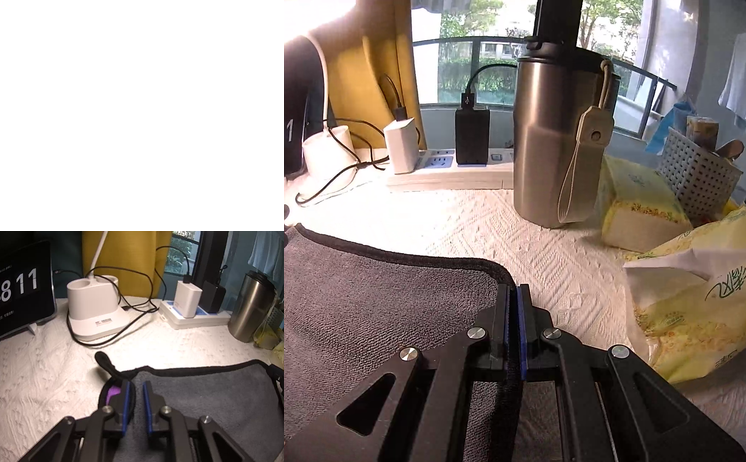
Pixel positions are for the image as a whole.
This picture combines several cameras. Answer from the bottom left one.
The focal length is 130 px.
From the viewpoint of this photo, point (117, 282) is 8.0in away.
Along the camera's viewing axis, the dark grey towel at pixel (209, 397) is 5.1in out.
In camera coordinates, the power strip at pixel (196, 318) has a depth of 9.3in.
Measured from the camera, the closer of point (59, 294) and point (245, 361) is point (245, 361).
